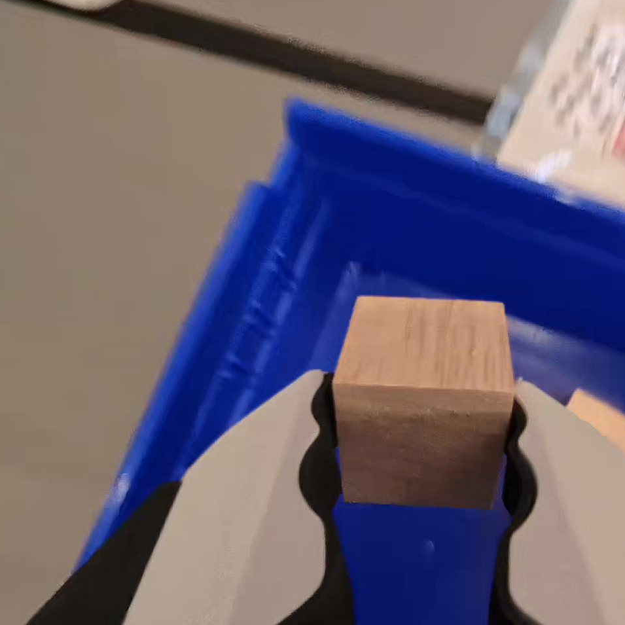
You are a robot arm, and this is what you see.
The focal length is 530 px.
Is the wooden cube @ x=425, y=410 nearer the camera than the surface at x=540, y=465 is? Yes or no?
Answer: No
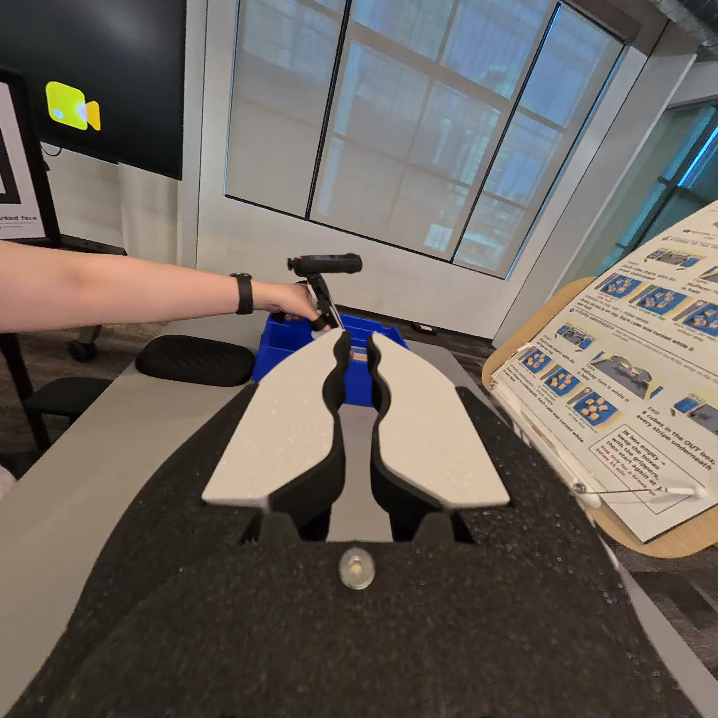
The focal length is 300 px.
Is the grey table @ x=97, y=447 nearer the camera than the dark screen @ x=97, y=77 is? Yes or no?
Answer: Yes
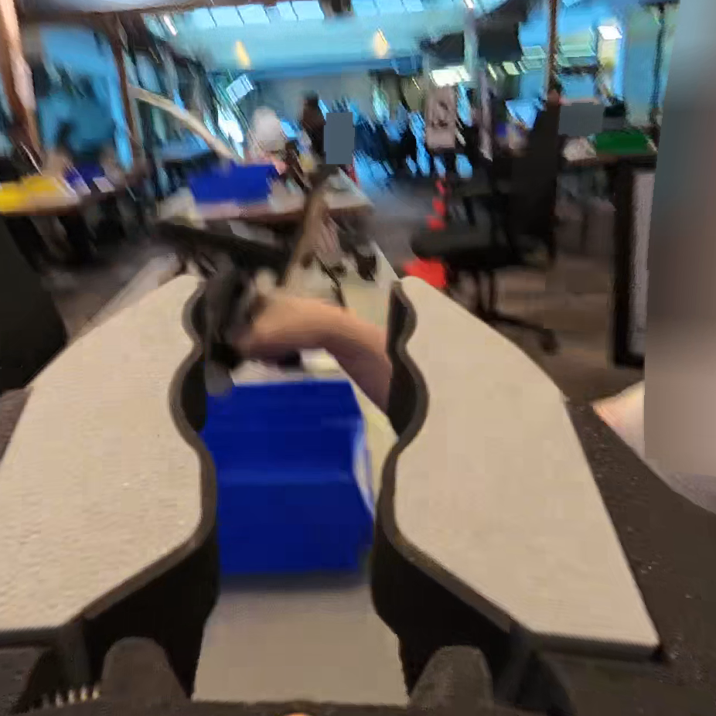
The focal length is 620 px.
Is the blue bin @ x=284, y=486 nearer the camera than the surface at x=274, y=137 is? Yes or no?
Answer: Yes
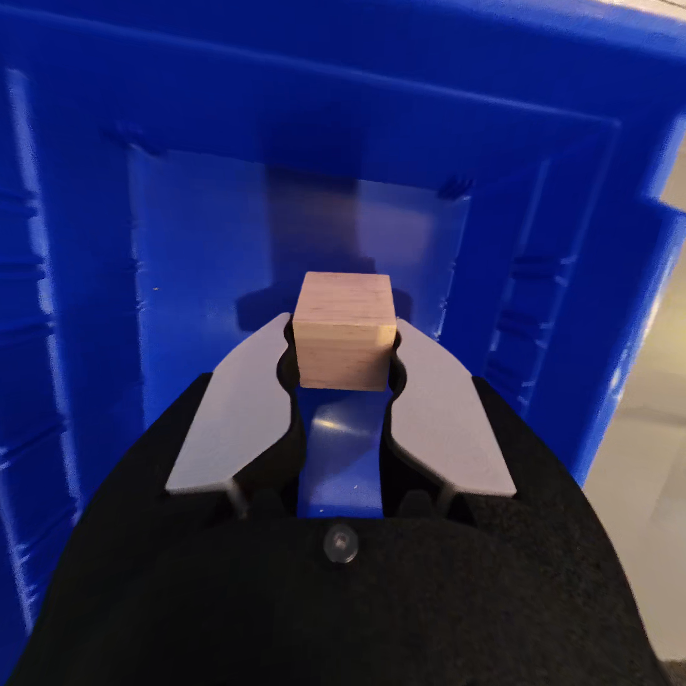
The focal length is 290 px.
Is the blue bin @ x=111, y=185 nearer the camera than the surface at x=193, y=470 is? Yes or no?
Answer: No
